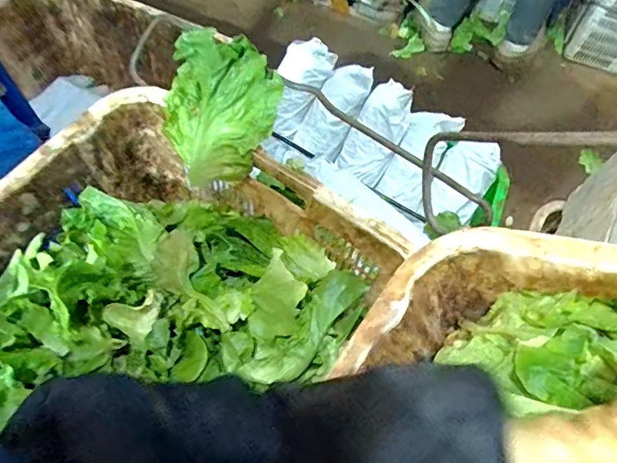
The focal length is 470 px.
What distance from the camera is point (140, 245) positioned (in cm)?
60.4

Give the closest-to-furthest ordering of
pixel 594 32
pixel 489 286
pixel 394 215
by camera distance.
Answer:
pixel 489 286 → pixel 394 215 → pixel 594 32

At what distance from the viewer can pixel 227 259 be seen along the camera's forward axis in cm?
62.9

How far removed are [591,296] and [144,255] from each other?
0.487 meters

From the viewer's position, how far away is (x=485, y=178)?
39.95 inches

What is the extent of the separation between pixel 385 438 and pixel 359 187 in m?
0.807

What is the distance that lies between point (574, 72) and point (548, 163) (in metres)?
0.505

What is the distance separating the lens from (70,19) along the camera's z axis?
3.835ft

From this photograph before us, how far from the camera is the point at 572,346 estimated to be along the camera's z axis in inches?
12.56

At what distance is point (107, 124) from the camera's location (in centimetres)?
58.8

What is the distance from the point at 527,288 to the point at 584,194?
678 mm

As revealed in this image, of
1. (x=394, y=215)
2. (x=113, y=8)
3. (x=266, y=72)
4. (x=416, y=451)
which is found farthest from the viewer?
(x=113, y=8)

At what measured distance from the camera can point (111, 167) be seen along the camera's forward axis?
0.626 m

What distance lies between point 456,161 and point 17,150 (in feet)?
2.720

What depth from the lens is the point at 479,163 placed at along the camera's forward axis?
1.022m

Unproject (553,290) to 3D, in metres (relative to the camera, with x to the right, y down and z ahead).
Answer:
(0.201, 0.049, 0.390)

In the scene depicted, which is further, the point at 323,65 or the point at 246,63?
the point at 323,65

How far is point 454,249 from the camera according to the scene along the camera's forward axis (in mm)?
420

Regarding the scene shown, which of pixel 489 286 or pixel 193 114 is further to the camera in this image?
pixel 193 114

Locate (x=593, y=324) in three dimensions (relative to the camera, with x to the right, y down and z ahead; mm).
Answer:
(202, 66, 337)

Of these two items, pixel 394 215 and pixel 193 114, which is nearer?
pixel 193 114

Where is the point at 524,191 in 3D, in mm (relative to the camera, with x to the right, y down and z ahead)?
(697, -131, 1534)

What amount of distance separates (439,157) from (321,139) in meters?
0.267
